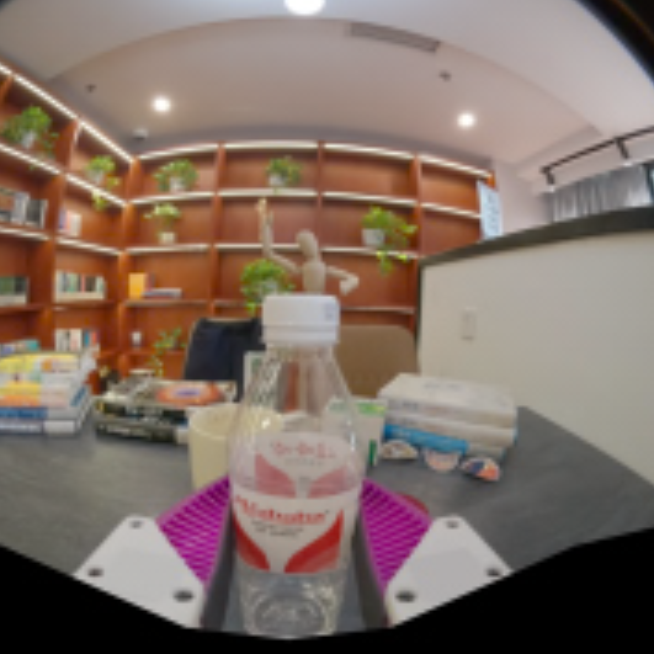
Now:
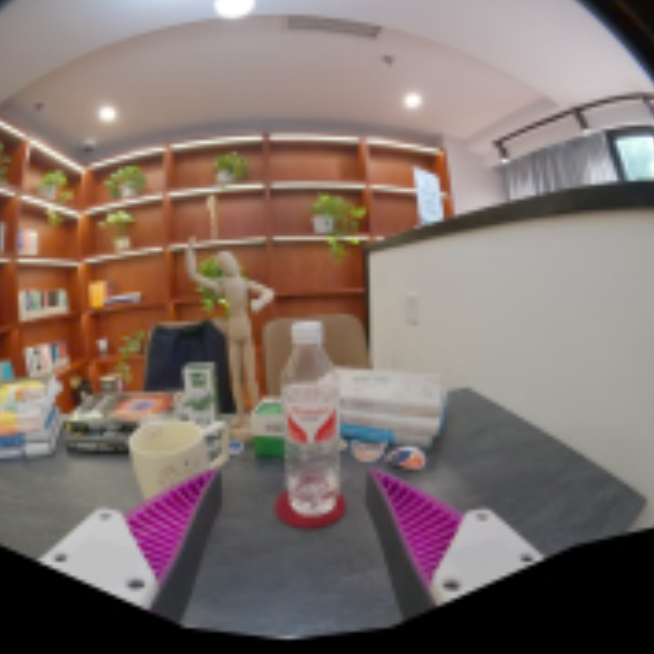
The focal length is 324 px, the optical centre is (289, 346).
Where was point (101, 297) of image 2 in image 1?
[141, 289]
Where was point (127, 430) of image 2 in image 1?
[170, 416]
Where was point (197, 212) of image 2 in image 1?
[246, 214]
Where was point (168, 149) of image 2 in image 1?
[221, 147]
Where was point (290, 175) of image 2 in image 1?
[342, 185]
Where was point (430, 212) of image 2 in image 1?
[492, 227]
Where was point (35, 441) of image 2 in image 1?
[58, 418]
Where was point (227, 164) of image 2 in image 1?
[280, 168]
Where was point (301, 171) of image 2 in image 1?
[353, 183]
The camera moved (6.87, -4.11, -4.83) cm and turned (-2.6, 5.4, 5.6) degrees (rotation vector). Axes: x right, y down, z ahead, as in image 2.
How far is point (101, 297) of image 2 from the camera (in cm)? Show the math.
In image 1: (141, 289)
Lens distortion: too large to triangulate
Depth ≈ 229.9 cm
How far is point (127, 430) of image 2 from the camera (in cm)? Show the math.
In image 1: (170, 416)
Lens distortion: too large to triangulate
Depth ≈ 52.5 cm
